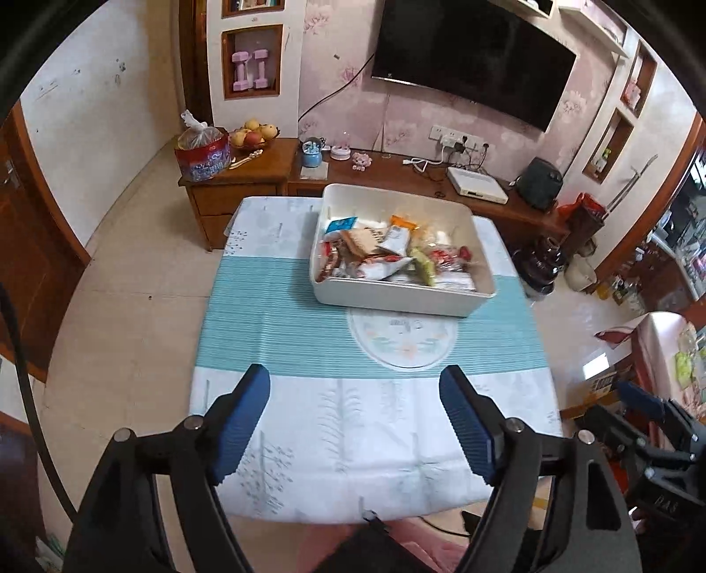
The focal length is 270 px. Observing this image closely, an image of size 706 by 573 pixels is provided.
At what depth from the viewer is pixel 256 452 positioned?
319 mm

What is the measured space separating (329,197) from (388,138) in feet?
3.51

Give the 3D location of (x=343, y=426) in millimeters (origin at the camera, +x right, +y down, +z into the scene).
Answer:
(-11, 182, 356)

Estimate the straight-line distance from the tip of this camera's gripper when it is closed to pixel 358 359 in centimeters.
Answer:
29.1

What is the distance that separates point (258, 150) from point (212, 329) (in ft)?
3.17

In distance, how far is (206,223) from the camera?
3.756ft

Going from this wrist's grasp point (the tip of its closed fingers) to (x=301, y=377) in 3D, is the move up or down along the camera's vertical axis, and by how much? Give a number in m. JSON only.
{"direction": "down", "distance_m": 0.082}

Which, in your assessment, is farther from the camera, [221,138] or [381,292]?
[221,138]

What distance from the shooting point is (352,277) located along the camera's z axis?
0.43 metres

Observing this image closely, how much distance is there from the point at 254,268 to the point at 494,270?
0.52m

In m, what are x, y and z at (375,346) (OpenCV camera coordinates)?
(0.038, 0.076, 0.430)

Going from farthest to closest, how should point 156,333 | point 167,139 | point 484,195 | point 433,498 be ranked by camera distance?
1. point 167,139
2. point 484,195
3. point 156,333
4. point 433,498

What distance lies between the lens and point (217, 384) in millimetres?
364

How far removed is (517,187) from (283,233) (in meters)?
1.62

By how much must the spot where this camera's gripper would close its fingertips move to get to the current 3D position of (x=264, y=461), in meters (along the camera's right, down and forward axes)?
(-0.121, 0.191, 0.184)

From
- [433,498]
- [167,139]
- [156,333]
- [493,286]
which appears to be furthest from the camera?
[167,139]

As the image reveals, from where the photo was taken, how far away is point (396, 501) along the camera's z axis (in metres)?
0.30

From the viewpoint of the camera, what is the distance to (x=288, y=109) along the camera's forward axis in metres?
1.07

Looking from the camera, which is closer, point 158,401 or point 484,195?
point 158,401

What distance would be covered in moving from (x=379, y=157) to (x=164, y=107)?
220.2 centimetres

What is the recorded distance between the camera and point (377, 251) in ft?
1.50

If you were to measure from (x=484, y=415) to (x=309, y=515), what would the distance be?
1.104 ft

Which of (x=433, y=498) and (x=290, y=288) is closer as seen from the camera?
(x=433, y=498)

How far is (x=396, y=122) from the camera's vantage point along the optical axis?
1.23 m

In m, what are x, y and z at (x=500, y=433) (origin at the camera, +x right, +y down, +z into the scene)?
(0.049, 0.045, 0.072)

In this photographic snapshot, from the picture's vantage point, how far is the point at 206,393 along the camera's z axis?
0.35 m

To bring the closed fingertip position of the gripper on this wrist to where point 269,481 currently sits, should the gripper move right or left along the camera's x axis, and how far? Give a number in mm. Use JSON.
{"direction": "left", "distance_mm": 112}
